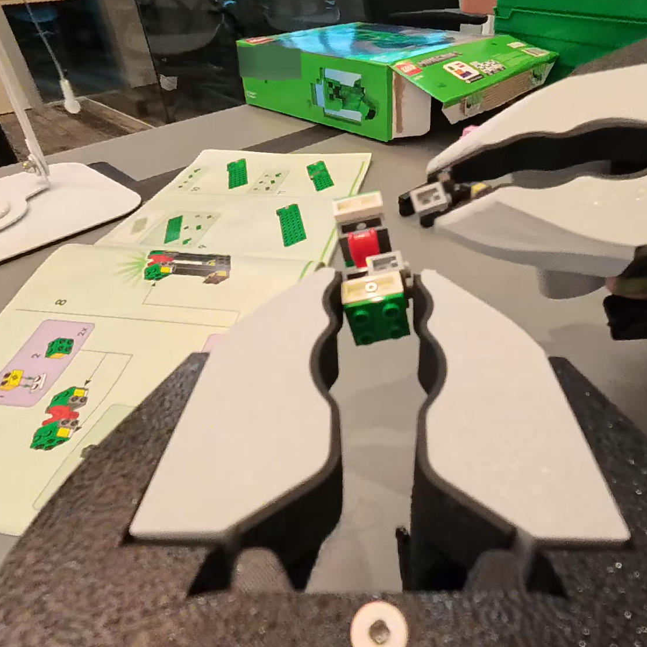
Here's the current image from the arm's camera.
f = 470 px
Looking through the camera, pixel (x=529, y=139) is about 137 millimetres away.
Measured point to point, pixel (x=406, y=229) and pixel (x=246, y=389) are 285 millimetres apart.
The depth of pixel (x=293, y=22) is 3355 millimetres.
